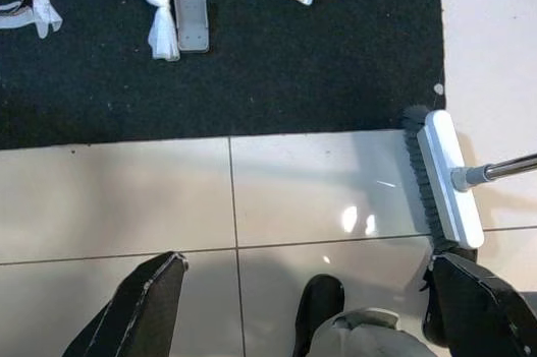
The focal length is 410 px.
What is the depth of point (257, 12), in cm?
64.7
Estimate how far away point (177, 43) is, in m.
0.64
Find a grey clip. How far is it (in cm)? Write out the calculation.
Pixel: (192, 20)
Endpoints: (176, 24), (207, 22)
Span in pixels = √((207 − 176)² + (24 − 22)²) = 31 px
Physical span ≈ 4.7 cm
Depth = focal length × physical span ÷ span in pixels = 410 × 4.7 ÷ 31 = 62.2 cm
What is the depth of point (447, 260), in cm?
10.6
